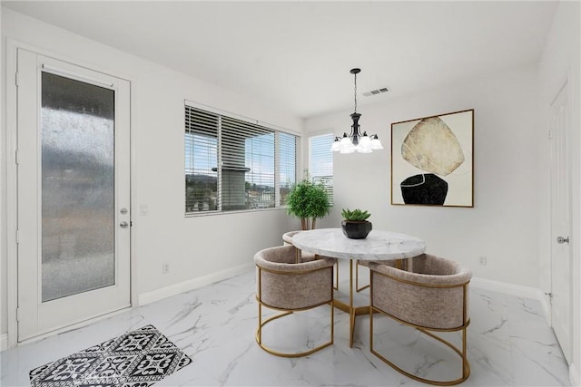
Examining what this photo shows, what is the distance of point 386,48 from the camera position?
2592 millimetres

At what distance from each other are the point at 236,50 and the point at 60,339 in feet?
10.1

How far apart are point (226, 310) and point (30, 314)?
1611 mm

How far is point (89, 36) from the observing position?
2.45 metres

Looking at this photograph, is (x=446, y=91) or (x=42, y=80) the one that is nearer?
(x=42, y=80)

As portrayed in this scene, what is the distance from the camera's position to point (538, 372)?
180cm

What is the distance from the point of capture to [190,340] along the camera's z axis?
2182 mm

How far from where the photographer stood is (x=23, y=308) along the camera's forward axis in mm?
2146

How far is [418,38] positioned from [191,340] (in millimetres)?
3350

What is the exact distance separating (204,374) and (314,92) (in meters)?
3.48

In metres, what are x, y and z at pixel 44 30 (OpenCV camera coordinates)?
(-2.11, -1.40, 2.25)

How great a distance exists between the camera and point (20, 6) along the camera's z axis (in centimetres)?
205

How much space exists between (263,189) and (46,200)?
2.73 metres

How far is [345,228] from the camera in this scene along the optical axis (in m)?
2.46

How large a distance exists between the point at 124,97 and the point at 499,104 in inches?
168

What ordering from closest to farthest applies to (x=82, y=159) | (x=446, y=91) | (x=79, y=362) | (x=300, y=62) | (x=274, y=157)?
(x=79, y=362), (x=82, y=159), (x=300, y=62), (x=446, y=91), (x=274, y=157)

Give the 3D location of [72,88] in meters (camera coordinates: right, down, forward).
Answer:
(-2.02, -0.97, 2.42)

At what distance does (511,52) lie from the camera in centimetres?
268

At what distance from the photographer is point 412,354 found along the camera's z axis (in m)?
1.98

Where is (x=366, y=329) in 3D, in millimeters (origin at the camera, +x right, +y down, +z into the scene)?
(681, 1223, 2354)

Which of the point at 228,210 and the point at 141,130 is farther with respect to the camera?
the point at 228,210

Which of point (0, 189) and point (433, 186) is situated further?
point (433, 186)

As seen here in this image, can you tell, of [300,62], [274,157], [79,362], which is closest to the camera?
[79,362]
